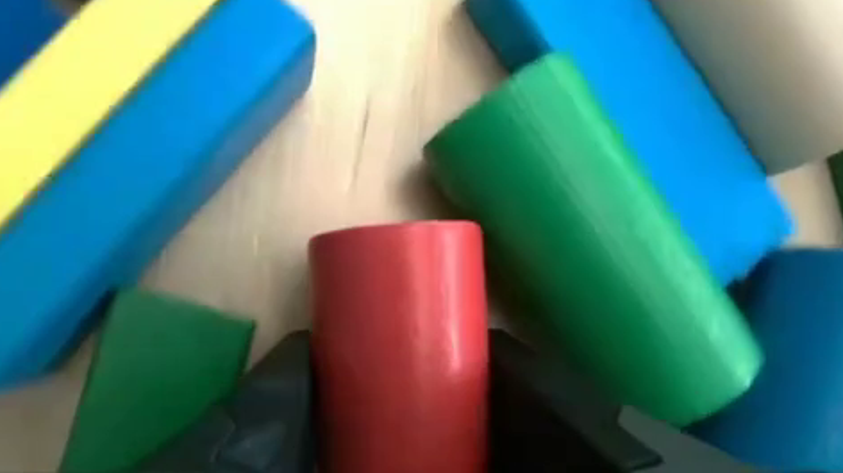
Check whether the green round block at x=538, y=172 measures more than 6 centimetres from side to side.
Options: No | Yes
No
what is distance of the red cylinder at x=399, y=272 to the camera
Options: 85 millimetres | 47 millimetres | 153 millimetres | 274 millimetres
85 millimetres
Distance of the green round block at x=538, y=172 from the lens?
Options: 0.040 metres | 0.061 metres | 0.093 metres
0.093 metres
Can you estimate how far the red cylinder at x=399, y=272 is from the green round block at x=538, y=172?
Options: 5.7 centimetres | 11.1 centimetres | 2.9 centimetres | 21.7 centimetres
2.9 centimetres
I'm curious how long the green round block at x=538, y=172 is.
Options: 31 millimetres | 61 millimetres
61 millimetres
